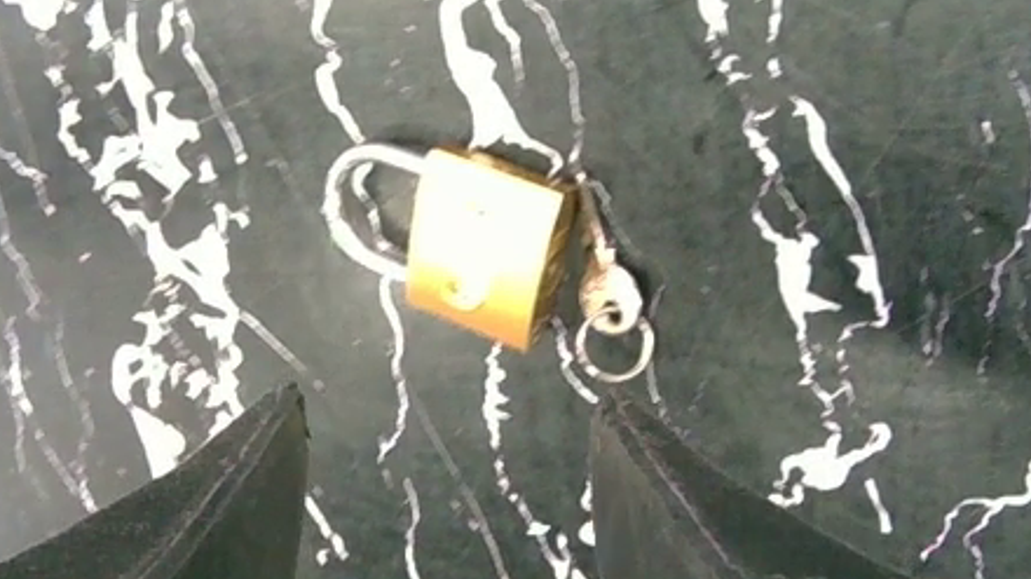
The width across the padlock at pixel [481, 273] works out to 3.7 cm.
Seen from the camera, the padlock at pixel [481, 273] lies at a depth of 21.3 cm.
